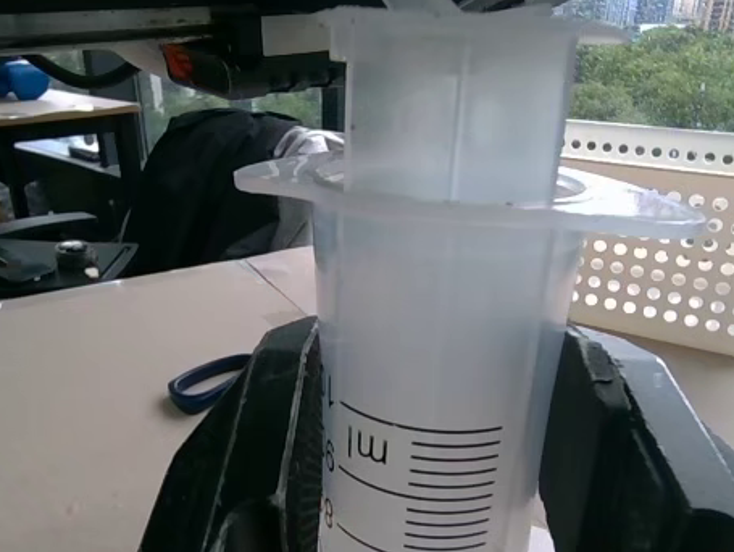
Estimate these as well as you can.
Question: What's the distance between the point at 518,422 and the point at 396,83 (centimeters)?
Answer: Approx. 5 centimeters

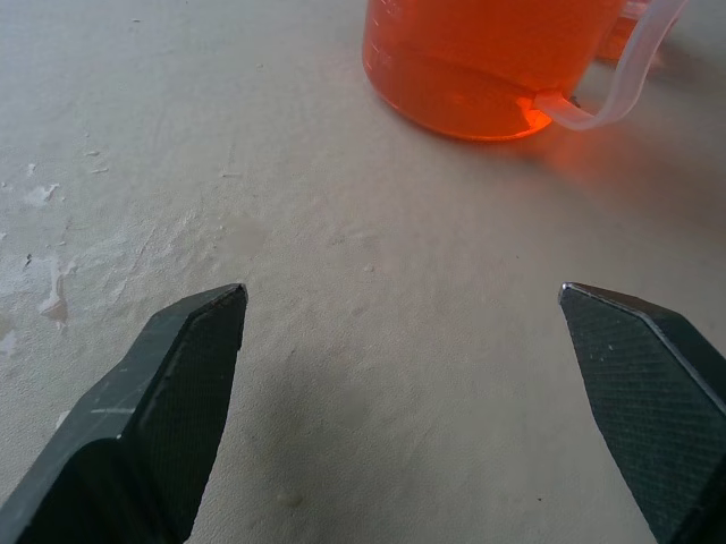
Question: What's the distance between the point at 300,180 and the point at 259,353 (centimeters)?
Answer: Approx. 6 centimeters

